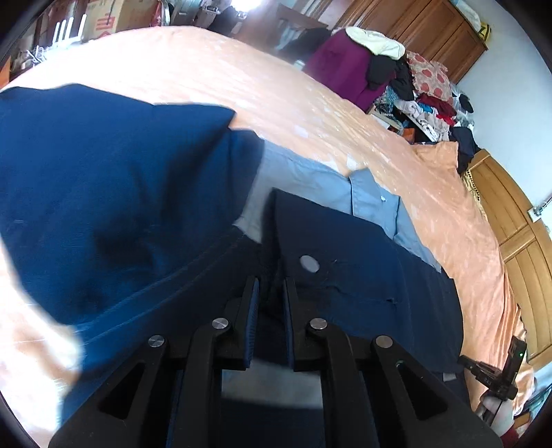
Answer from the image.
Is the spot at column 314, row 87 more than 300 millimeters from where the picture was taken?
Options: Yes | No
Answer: Yes
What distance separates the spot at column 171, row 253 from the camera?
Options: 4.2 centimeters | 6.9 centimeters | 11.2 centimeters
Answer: 11.2 centimeters
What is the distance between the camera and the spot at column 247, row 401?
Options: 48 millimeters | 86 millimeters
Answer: 86 millimeters
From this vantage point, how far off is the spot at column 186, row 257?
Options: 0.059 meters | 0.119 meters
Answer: 0.119 meters
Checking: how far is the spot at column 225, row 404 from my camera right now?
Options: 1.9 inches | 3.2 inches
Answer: 3.2 inches
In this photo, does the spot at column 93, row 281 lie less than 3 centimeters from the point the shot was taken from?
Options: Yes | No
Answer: No
